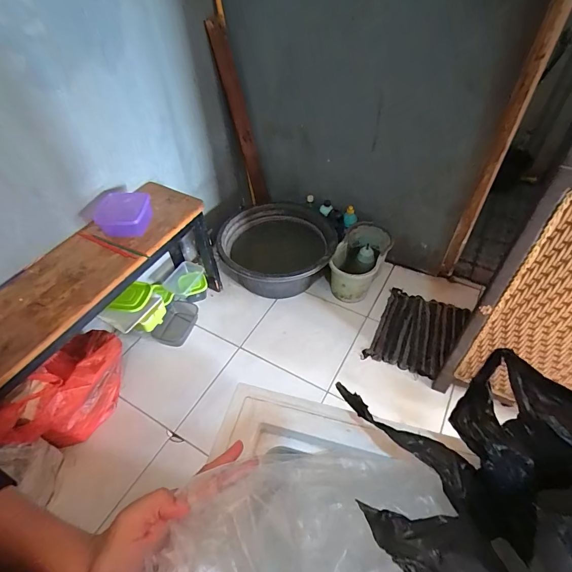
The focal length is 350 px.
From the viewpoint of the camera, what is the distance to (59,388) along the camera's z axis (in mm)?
1035

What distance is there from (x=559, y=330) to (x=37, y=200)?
1.490 m

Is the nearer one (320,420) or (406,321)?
(320,420)

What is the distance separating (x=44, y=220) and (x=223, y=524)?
110.5 centimetres

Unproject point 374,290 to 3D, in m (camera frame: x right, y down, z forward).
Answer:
(0.413, 0.022, 1.637)

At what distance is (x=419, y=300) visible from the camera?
5.300 feet

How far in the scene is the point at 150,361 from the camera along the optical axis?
1.427 m

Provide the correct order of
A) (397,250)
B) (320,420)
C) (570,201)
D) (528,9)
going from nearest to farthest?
1. (320,420)
2. (570,201)
3. (528,9)
4. (397,250)

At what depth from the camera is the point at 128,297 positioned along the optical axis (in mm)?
1302

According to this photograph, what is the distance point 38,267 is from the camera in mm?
1087

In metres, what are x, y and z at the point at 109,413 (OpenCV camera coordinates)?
(-0.634, 0.457, 1.268)

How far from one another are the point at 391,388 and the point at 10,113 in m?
1.441

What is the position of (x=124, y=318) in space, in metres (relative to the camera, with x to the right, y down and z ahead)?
(-0.581, 0.116, 1.272)

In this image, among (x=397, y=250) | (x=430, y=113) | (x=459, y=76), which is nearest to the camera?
(x=459, y=76)

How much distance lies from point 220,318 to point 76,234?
65.4 cm

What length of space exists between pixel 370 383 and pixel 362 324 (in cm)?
27.6

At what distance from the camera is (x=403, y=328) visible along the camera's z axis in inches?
59.74

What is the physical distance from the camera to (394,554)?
248 mm

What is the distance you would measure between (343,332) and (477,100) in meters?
1.064

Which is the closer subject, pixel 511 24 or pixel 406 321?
pixel 511 24

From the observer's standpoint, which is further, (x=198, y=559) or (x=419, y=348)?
(x=419, y=348)

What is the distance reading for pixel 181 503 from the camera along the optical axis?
0.952 feet

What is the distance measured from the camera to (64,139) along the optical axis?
1.034 metres
